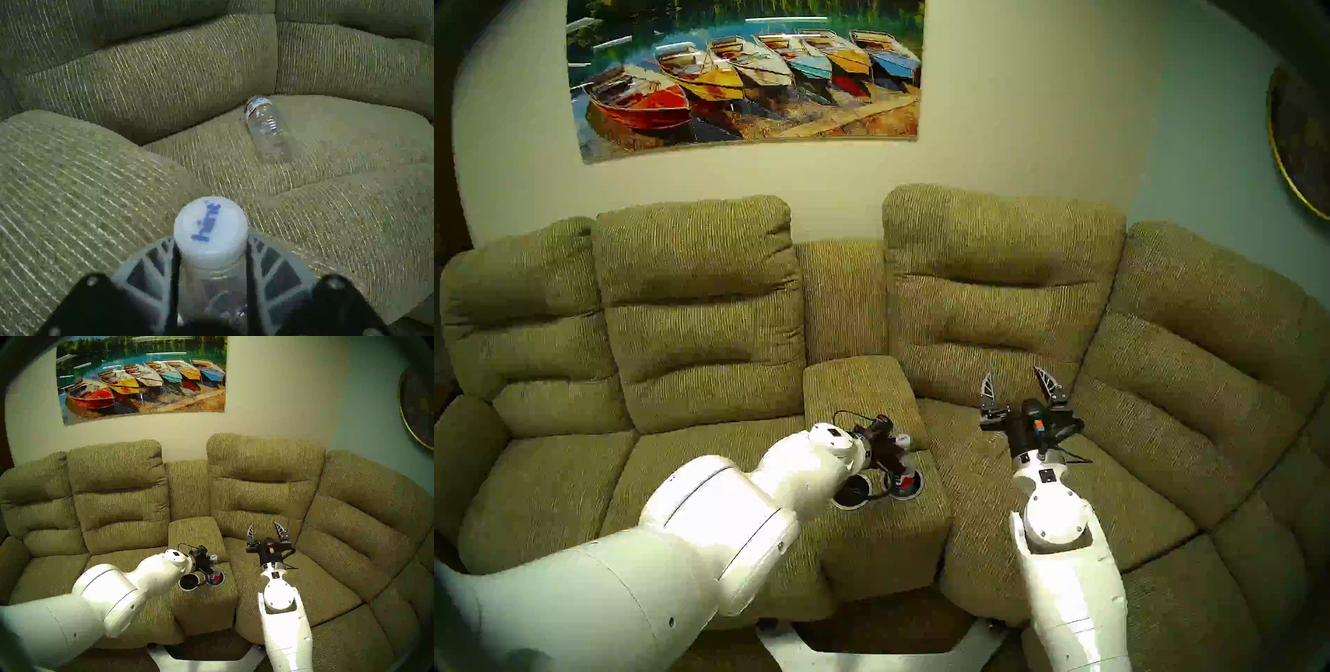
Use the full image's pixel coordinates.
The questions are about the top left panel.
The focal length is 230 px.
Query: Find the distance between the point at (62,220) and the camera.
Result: 6.4 inches
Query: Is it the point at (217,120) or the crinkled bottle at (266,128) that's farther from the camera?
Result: The point at (217,120)
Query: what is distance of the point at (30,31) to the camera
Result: 11.8 inches
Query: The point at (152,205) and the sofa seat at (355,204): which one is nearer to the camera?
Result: The point at (152,205)
